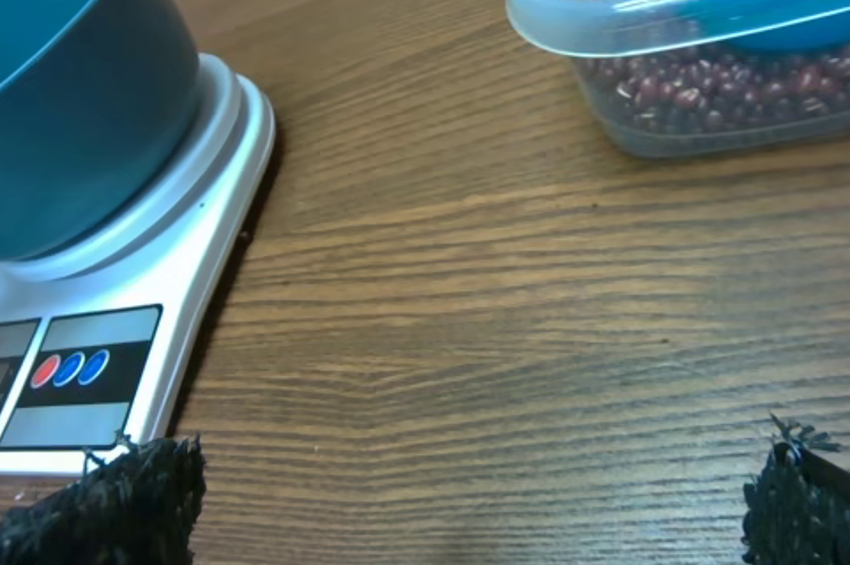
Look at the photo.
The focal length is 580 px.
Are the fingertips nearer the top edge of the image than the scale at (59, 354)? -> No.
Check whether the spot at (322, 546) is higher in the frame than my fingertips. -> No.
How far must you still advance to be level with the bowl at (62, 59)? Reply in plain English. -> Approx. 13.0 cm.
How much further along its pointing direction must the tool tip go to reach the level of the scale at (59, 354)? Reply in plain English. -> Approx. 12.4 cm.
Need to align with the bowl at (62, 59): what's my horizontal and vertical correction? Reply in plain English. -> The move is 14.4 cm left and 5.3 cm up.
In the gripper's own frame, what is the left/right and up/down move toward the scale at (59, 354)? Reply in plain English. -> The alignment correction needed for the scale at (59, 354) in the tool frame is 17.6 cm left and 6.1 cm down.
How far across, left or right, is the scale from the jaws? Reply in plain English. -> 17.6 cm left to line up with the scale.
